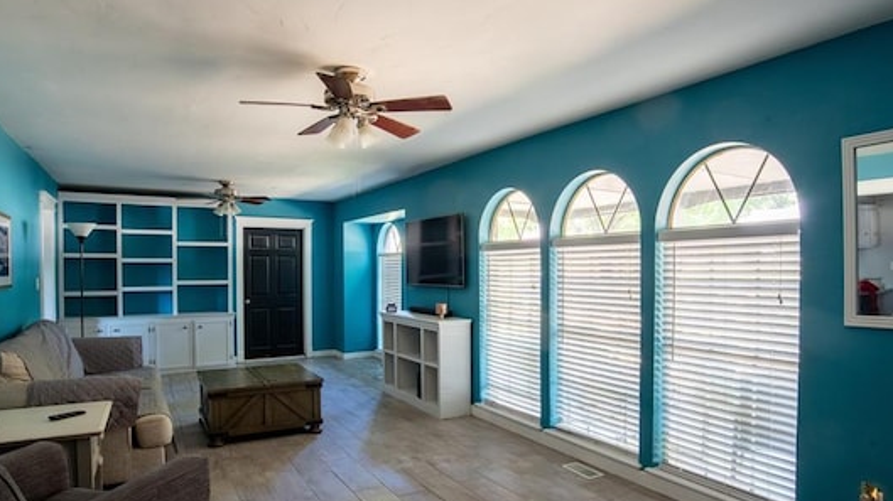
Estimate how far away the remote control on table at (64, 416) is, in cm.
272.7
